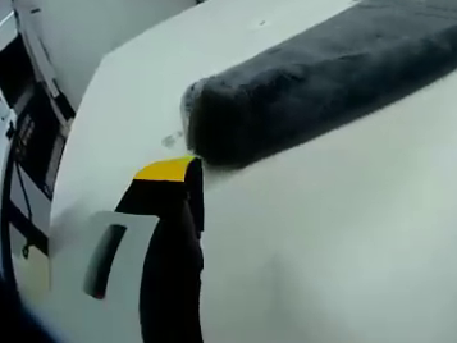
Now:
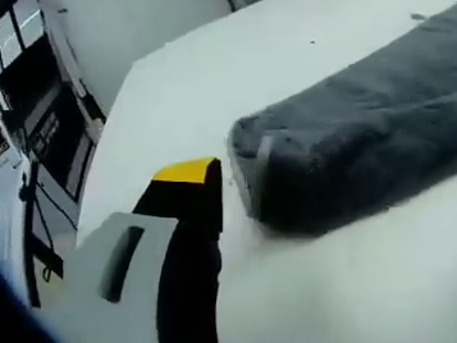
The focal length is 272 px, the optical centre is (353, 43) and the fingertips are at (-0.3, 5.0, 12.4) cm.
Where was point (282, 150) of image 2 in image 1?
[214, 89]
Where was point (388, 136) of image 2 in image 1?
[304, 80]
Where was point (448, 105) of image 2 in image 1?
[359, 57]
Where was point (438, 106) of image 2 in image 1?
[350, 58]
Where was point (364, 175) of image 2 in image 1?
[282, 111]
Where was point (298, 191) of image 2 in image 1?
[226, 121]
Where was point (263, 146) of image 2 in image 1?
[198, 86]
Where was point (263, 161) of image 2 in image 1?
[197, 97]
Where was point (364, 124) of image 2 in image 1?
[281, 69]
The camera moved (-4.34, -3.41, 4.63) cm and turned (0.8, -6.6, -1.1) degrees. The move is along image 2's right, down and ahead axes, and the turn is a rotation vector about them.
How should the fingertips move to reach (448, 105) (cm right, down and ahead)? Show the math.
Match in image 1: (359, 57)
Lens distortion: too large to triangulate
Estimated depth ≈ 21.2 cm
Right of the camera ≈ 7.9 cm
Down from the camera ≈ 5.2 cm
From the fingertips = (right, down, depth) - fingertips = (7.9, 5.2, 21.2) - (-0.3, 5.0, 12.4) = (8.2, 0.2, 8.8) cm
Would closing now pinch that exact spot? no
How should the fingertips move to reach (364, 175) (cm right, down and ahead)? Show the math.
Match in image 1: (282, 111)
Lens distortion: too large to triangulate
Estimated depth ≈ 17.9 cm
Right of the camera ≈ 0.8 cm
Down from the camera ≈ 9.5 cm
From the fingertips = (right, down, depth) - fingertips = (0.8, 9.5, 17.9) - (-0.3, 5.0, 12.4) = (1.1, 4.5, 5.5) cm
Would closing now pinch that exact spot? no
